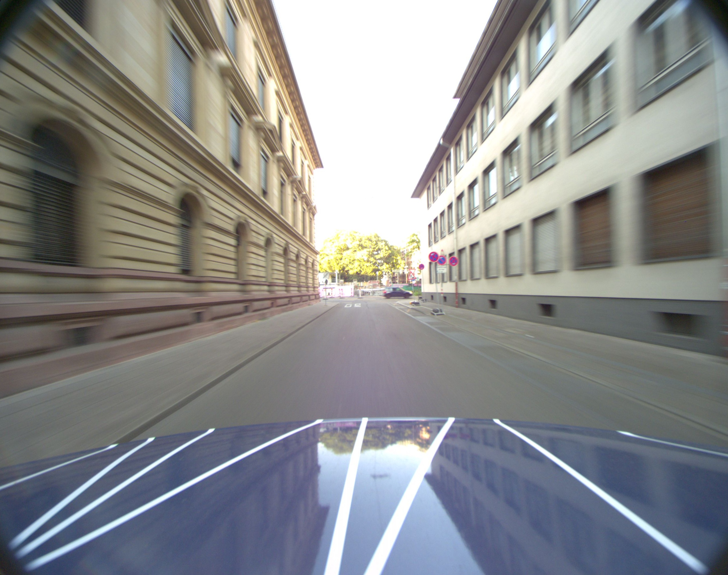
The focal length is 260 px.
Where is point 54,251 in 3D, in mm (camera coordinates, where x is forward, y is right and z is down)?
(5183, -6308, -788)

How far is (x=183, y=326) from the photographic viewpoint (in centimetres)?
704

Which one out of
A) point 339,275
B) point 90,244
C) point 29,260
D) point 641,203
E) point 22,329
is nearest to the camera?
point 22,329

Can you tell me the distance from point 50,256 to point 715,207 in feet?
41.1

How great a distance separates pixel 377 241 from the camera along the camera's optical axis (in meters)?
73.7

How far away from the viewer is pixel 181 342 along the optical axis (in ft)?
22.6

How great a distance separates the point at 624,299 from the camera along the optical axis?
20.0 feet

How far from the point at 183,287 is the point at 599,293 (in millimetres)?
11846

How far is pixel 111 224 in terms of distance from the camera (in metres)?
5.32

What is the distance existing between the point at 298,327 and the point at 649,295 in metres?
10.9

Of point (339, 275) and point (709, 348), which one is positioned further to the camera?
point (339, 275)

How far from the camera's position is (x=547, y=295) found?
8658mm

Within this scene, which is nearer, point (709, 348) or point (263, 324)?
point (709, 348)

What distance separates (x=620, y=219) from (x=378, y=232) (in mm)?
72341

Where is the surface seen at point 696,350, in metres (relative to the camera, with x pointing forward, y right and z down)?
(4.80, 6.22, 1.13)

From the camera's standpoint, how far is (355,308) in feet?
69.8

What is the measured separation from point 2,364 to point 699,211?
11624mm

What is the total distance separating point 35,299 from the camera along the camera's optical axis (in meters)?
4.28

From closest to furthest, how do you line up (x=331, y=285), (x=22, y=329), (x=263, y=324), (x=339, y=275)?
(x=22, y=329)
(x=263, y=324)
(x=331, y=285)
(x=339, y=275)

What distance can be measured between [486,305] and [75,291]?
47.0 ft

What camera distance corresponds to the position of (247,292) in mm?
11687

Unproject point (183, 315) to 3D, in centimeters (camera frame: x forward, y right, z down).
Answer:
(719, -510, 70)

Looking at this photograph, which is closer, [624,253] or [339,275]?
[624,253]
